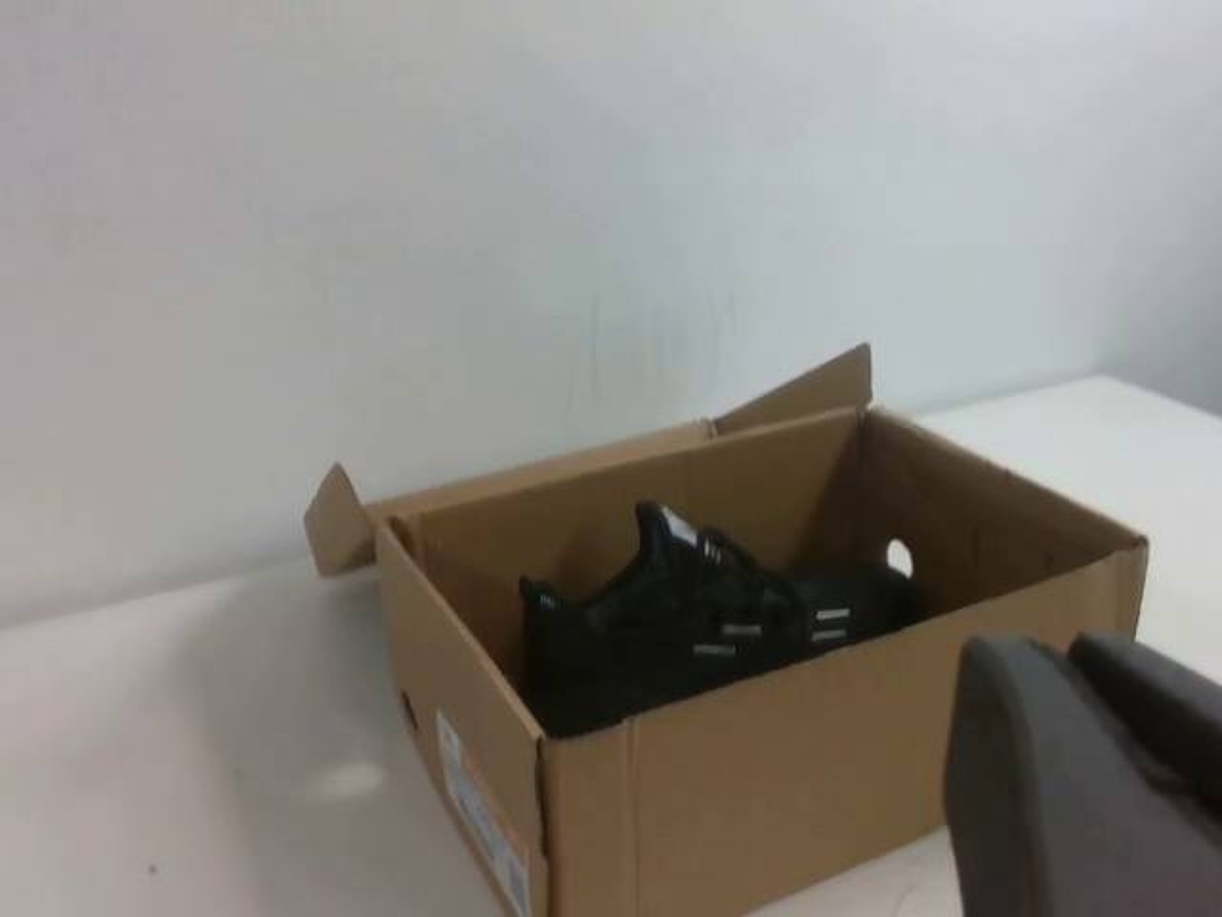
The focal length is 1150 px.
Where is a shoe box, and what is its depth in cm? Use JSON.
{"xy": [728, 797], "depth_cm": 47.9}
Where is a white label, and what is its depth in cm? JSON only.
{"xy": [468, 791], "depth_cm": 53.2}
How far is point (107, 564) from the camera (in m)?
0.776
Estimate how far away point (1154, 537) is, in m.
0.817
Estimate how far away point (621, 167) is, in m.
0.814
